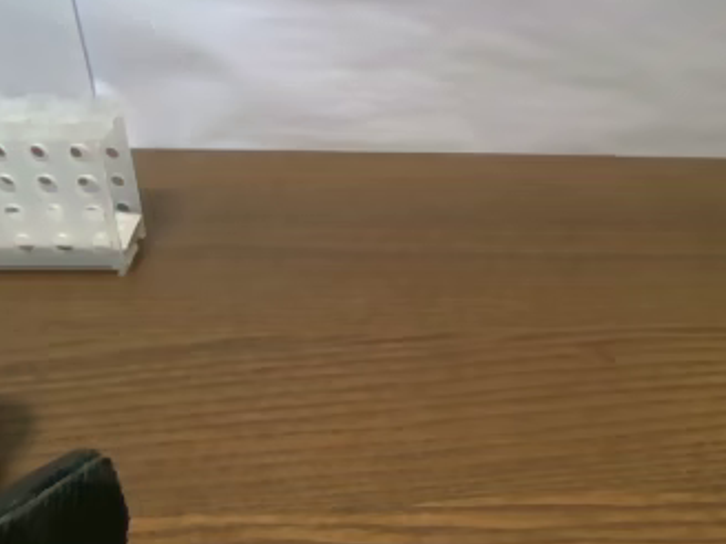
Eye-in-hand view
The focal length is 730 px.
lens-to-surface at column 576, row 472 distance ... 318 mm
depth diff the surface at column 536, row 335 - the surface at column 131, row 469 ... 73 mm
nearer of the surface at column 437, row 357 and the surface at column 465, row 178 ... the surface at column 437, row 357
lens-to-surface at column 519, row 160 distance ... 610 mm
depth to the surface at column 326, row 116 ... 611 mm
distance from the surface at column 536, row 335 to the surface at column 131, row 469 ... 217 mm
